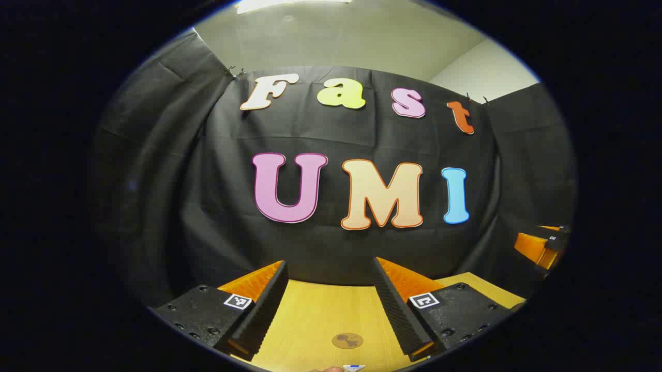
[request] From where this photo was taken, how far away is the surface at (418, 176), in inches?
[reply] ~25.2 in
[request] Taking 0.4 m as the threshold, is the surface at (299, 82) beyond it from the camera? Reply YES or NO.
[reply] YES
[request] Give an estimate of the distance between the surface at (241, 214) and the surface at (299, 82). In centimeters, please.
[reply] ~85.1 cm
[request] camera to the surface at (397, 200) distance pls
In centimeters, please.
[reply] ~62.9 cm
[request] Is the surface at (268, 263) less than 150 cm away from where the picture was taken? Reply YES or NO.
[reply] YES
